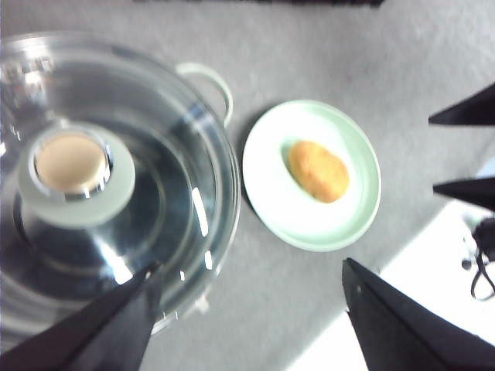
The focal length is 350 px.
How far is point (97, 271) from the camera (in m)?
0.347
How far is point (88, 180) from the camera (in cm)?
21.2
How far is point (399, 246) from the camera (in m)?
0.512
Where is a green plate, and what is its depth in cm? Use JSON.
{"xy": [312, 224], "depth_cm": 47.4}
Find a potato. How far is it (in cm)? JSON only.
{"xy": [317, 169], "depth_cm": 45.0}
